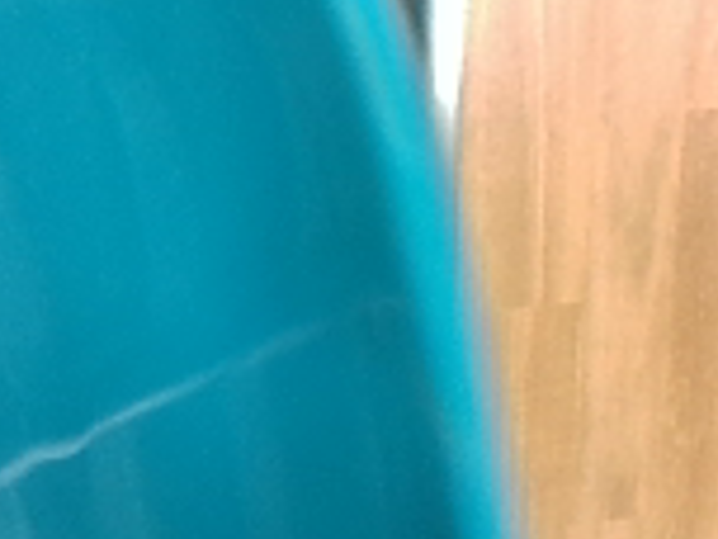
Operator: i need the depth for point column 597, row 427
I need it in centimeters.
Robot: 35.0
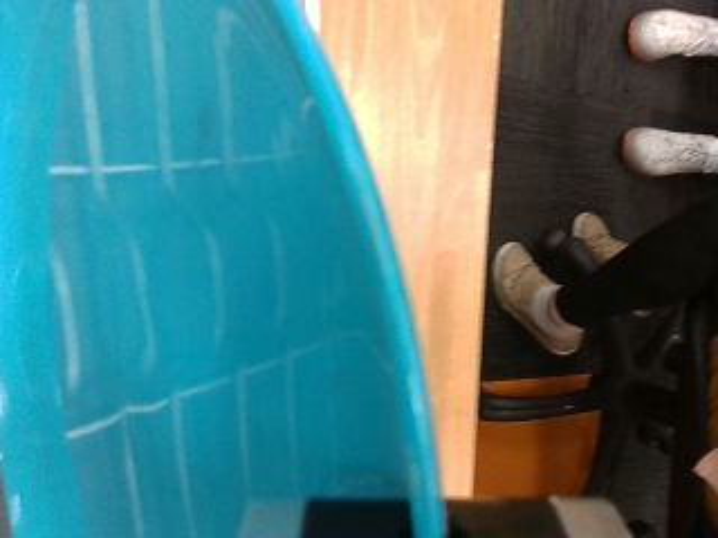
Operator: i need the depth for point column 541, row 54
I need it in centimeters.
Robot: 135.7
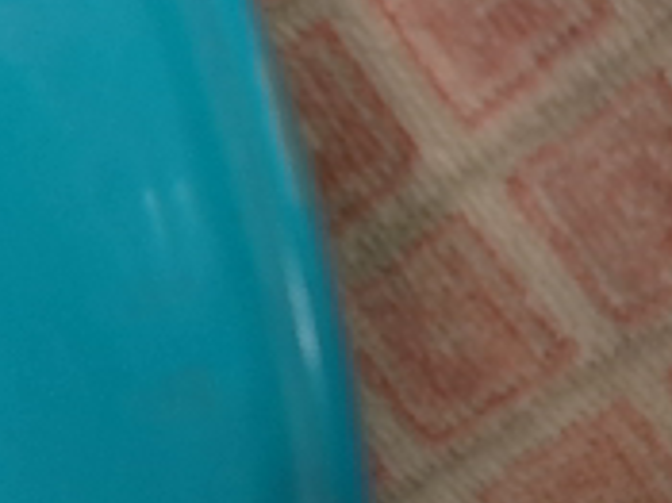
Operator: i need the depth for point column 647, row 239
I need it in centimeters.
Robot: 10.5
